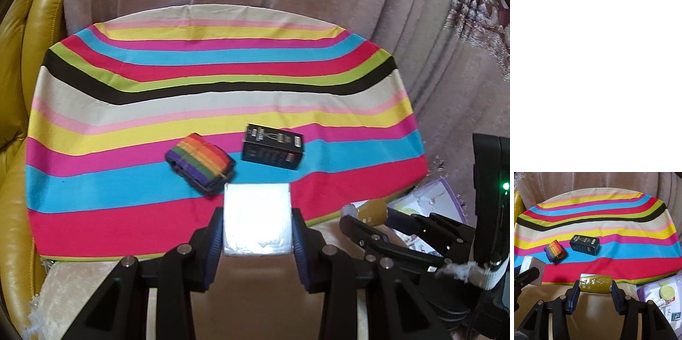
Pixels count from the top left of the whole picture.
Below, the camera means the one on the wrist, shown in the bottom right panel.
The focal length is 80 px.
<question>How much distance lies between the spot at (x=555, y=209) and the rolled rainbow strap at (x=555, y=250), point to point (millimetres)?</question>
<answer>About 453 millimetres</answer>
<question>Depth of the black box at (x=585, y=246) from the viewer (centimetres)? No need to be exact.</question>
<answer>About 21 centimetres</answer>
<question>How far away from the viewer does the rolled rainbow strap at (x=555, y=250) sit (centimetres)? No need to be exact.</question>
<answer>About 22 centimetres</answer>
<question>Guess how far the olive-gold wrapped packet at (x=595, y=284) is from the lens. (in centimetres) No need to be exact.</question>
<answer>About 10 centimetres</answer>
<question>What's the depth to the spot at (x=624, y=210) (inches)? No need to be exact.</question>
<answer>About 17 inches</answer>
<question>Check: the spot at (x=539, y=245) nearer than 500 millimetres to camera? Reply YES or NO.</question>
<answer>YES</answer>
